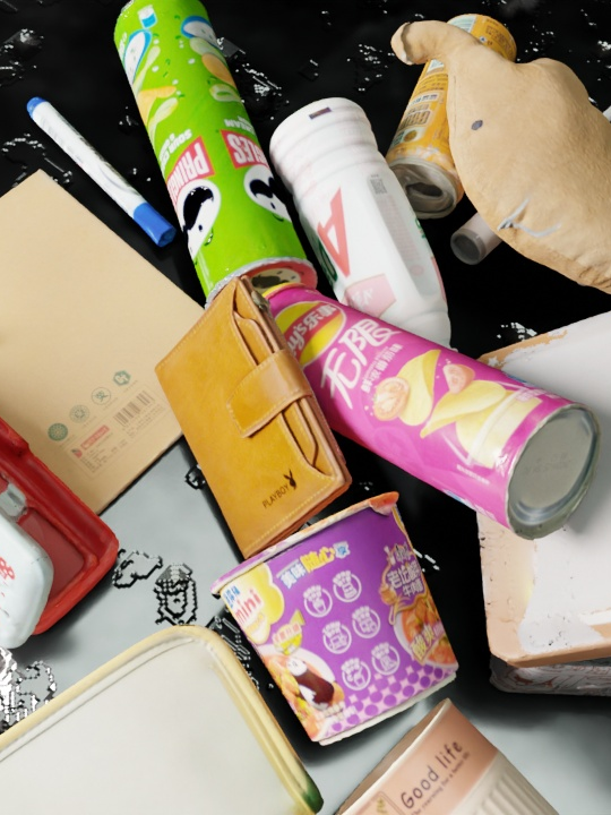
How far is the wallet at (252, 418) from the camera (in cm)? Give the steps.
Opposite edges: (205, 308), (308, 522)
Real size ≈ 13.1 cm
Apparent size = √((308 − 205)² + (522 − 308)²) = 237 px
Focal length ≈ 1040 px
Distance = focal length × real size ÷ apparent size = 1040 × 13.1 ÷ 237 = 57.5 cm
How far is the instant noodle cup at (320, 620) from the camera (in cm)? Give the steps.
Opposite edges: (212, 593), (397, 496)
Real size ≈ 10.9 cm
Apparent size = √((397 − 212)² + (593 − 496)²) = 209 px
Distance = focal length × real size ÷ apparent size = 1040 × 10.9 ÷ 209 = 54.2 cm
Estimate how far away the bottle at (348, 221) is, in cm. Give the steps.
Opposite edges: (318, 100), (434, 342)
Real size ≈ 17.0 cm
Apparent size = √((434 − 318)² + (342 − 100)²) = 268 px
Distance = focal length × real size ÷ apparent size = 1040 × 17.0 ÷ 268 = 66.0 cm
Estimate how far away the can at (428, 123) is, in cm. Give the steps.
Opposite edges: (492, 17), (416, 216)
Real size ≈ 14.7 cm
Apparent size = √((492 − 416)² + (216 − 17)²) = 213 px
Distance = focal length × real size ÷ apparent size = 1040 × 14.7 ÷ 213 = 71.8 cm
